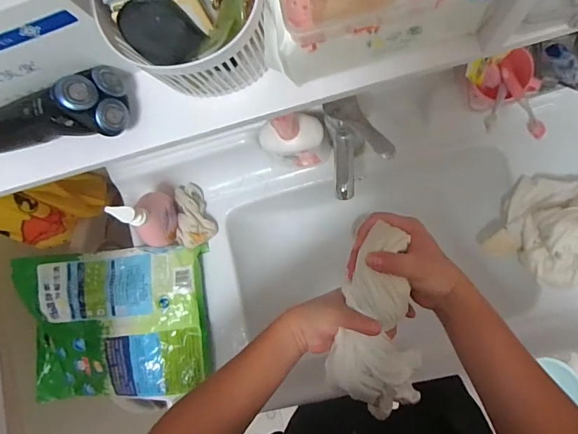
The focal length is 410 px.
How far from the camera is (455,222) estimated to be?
739mm

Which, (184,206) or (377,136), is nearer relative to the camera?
(377,136)

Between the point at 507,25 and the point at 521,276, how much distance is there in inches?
19.21

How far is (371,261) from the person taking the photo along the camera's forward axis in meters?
0.426

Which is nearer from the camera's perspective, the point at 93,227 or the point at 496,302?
the point at 496,302

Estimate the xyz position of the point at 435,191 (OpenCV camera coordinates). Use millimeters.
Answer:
(275, -47, 758)

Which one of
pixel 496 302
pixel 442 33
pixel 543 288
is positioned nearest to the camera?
pixel 442 33

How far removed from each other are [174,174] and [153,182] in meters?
0.040

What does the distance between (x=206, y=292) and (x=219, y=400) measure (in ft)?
0.943

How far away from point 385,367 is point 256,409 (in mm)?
159

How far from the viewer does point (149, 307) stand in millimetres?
682

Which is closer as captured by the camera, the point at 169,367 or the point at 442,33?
the point at 442,33

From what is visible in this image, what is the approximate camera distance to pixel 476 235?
71.4 centimetres

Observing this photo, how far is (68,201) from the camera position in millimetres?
719

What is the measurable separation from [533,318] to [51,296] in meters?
0.792

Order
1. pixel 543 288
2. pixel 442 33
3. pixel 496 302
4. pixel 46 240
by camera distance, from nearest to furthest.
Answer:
pixel 442 33, pixel 543 288, pixel 496 302, pixel 46 240

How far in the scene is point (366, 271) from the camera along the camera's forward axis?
0.431 metres

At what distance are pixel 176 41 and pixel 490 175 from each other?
0.570 metres

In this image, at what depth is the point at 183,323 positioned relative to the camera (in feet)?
2.267

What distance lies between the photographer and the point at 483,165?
2.262 feet

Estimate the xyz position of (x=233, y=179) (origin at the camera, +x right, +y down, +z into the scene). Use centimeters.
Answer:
(-9.9, -6.6, 73.5)

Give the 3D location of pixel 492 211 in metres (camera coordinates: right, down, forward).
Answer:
(0.348, -0.009, 0.689)

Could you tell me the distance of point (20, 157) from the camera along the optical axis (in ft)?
1.537
